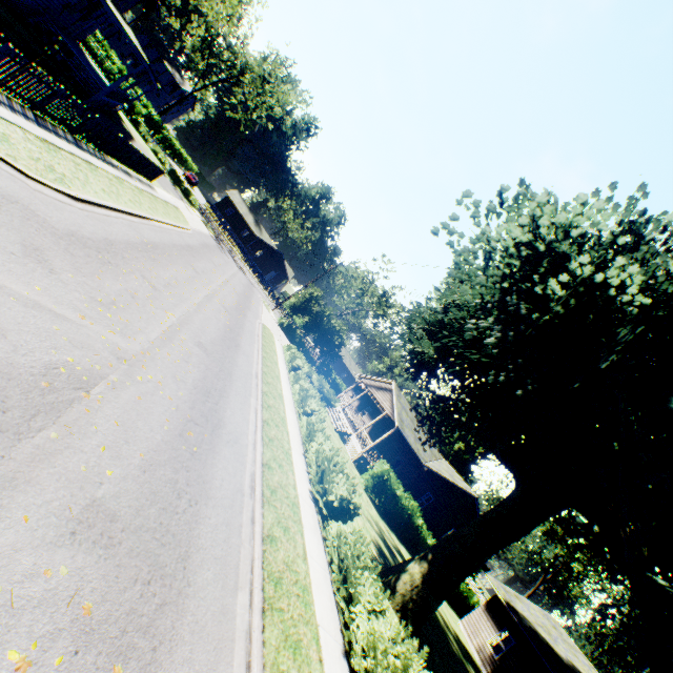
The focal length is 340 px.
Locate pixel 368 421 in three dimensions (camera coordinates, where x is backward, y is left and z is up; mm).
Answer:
(-37875, -3610, -9528)

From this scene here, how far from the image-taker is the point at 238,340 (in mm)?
17297

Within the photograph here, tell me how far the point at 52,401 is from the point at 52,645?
288cm

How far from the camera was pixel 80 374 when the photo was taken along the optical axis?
18.2 ft

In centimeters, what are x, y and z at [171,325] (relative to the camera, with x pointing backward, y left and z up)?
(-1043, 510, 34)

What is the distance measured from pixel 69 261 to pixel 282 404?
11.0 metres

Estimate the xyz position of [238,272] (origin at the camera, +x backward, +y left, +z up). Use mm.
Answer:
(-37656, 11003, 7119)

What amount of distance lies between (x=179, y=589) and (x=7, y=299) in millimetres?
4992

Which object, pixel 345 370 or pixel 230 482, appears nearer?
pixel 230 482

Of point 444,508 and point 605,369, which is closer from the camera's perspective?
point 605,369

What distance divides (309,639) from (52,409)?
620 cm

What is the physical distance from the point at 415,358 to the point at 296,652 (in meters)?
12.3

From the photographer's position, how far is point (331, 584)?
8938mm

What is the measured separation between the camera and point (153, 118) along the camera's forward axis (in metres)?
49.2

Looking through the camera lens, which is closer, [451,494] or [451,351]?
[451,351]

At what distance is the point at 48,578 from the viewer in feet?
11.0

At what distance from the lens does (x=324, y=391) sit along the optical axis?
32.2 meters

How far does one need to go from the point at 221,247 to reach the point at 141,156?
779 inches

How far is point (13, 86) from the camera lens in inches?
388

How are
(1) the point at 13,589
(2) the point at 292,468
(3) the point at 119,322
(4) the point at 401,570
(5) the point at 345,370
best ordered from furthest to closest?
(5) the point at 345,370
(4) the point at 401,570
(2) the point at 292,468
(3) the point at 119,322
(1) the point at 13,589

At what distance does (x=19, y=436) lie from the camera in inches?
157

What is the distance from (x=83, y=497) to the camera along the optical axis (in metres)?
4.24

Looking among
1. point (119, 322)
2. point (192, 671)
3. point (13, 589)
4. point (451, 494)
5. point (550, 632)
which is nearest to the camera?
point (13, 589)
